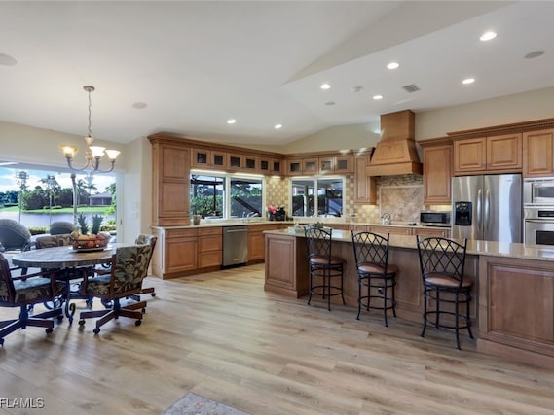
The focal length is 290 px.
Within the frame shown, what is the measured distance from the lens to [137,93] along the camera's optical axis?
431 cm

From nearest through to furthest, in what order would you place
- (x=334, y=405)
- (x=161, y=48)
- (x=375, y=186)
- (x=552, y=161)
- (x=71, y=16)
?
(x=334, y=405) < (x=71, y=16) < (x=161, y=48) < (x=552, y=161) < (x=375, y=186)

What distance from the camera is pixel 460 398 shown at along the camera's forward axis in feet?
6.47

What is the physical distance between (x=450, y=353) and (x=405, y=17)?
3502mm

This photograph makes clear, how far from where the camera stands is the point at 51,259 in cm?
313

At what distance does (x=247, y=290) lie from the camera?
4.65 metres

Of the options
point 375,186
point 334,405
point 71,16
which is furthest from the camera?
point 375,186

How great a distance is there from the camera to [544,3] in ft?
8.58

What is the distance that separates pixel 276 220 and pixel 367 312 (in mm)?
3989

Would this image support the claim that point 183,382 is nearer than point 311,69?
Yes

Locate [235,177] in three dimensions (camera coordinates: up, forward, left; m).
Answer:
(0.72, 7.03, 0.99)

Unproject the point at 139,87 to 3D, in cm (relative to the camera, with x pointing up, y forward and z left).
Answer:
(167, 417, 191)

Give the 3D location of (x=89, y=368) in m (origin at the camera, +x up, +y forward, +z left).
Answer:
(-1.33, 2.46, 1.54)

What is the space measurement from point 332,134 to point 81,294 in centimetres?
581

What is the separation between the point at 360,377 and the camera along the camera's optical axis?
225 centimetres

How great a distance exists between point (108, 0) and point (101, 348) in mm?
3193

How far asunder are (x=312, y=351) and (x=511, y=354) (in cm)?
174

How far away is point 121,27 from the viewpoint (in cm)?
302

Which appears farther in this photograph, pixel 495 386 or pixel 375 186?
pixel 375 186

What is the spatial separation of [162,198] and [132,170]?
870 millimetres

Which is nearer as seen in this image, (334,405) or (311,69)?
(334,405)

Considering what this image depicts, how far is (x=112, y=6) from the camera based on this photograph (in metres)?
2.76

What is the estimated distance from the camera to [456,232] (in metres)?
4.82
